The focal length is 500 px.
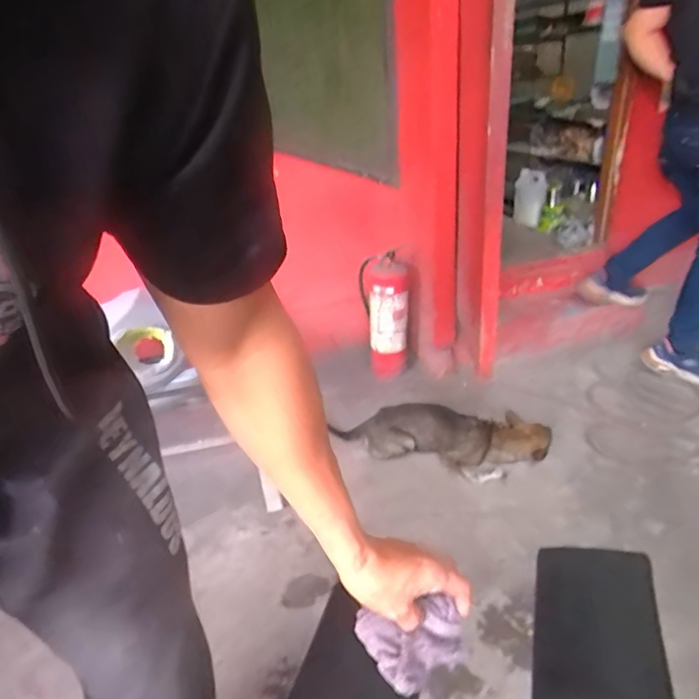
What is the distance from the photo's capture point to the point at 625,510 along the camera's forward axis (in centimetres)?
130.2

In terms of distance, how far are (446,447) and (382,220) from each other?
88.7 centimetres

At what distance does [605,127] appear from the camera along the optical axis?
2.26m

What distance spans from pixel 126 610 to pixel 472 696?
74.8 cm

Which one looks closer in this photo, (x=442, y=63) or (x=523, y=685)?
(x=523, y=685)

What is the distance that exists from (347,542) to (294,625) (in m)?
0.74

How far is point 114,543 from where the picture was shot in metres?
0.47

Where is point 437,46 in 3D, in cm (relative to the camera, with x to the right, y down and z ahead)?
(24.4, -84.4, 139.9)

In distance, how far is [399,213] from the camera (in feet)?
5.85

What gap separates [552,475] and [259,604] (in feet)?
2.76

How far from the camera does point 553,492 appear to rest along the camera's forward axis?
4.483 feet

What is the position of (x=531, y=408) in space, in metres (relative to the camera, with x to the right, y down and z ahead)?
(0.609, 0.197, 1.680)

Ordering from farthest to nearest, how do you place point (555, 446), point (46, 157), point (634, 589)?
point (555, 446) > point (634, 589) > point (46, 157)

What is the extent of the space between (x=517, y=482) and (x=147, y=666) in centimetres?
113.3

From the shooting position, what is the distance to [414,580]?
19.21 inches

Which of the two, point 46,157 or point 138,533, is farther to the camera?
point 138,533

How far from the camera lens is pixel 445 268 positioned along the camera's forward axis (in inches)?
66.93

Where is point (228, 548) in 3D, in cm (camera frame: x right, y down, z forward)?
(-29.9, 49.5, 124.8)

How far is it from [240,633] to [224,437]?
503 millimetres

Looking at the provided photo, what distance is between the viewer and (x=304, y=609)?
3.618 feet

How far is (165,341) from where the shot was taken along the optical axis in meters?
1.32

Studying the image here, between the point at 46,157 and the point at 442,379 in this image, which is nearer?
the point at 46,157

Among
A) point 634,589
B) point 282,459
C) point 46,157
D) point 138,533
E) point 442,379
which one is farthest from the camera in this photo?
point 442,379
